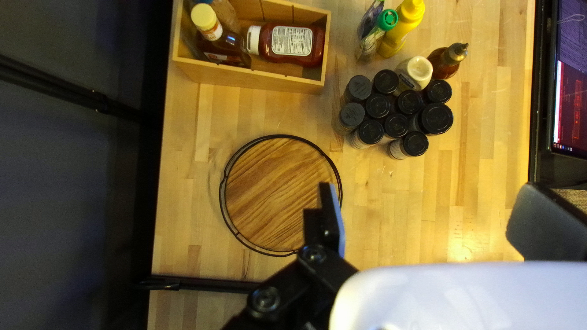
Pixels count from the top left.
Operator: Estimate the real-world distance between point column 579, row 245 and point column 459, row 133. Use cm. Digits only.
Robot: 61.5
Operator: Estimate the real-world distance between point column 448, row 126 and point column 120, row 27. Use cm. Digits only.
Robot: 76.8
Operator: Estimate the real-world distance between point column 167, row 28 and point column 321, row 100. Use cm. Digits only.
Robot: 60.6
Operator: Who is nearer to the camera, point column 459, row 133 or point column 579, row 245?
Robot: point column 579, row 245
